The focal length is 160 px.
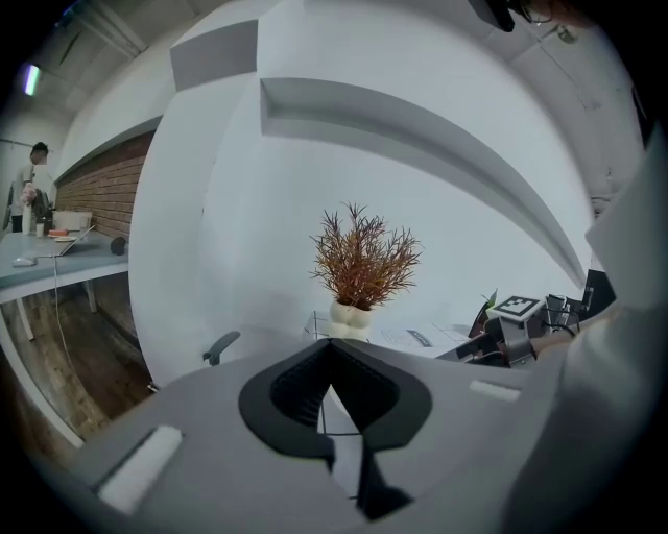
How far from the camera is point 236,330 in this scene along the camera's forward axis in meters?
0.570

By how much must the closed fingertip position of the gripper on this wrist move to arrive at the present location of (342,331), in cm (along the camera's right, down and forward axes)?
(1.2, 7.7, 18.3)

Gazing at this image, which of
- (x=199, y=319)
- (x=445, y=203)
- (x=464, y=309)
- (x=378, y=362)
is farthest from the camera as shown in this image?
(x=464, y=309)

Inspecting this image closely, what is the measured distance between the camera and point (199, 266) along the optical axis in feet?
1.184

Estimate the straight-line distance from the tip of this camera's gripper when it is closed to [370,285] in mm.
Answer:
184

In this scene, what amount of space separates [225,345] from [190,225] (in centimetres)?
32.0

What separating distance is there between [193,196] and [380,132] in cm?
65.8

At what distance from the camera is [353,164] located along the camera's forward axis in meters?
0.499

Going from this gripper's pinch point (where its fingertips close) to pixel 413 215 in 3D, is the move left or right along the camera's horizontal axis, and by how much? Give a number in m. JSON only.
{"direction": "right", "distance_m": 0.293}

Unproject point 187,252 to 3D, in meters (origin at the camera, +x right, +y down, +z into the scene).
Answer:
(-0.391, -0.032, 0.334)

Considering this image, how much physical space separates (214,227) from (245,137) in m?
0.314

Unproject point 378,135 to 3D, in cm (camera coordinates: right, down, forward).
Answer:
(17.3, -49.1, 48.2)

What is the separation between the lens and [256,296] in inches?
21.79

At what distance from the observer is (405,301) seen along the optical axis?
57.7cm

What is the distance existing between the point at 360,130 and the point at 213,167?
20.11 inches

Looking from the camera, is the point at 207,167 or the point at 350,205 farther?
the point at 350,205

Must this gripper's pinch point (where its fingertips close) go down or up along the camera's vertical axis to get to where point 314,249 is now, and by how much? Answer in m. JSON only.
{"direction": "up", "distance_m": 0.105}

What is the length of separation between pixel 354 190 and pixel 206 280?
1.832ft

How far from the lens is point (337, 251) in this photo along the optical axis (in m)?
0.281

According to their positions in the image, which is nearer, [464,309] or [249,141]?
[249,141]

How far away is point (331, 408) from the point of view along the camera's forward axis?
150mm

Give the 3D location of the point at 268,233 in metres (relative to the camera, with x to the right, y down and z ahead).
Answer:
(-0.223, -0.111, 0.523)

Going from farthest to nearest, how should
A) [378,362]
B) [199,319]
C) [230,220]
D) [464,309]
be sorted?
[464,309] > [230,220] > [199,319] > [378,362]

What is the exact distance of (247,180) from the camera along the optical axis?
49.1cm

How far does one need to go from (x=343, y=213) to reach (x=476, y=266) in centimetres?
64.9

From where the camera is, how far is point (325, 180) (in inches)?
19.85

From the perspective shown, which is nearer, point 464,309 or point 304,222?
point 304,222
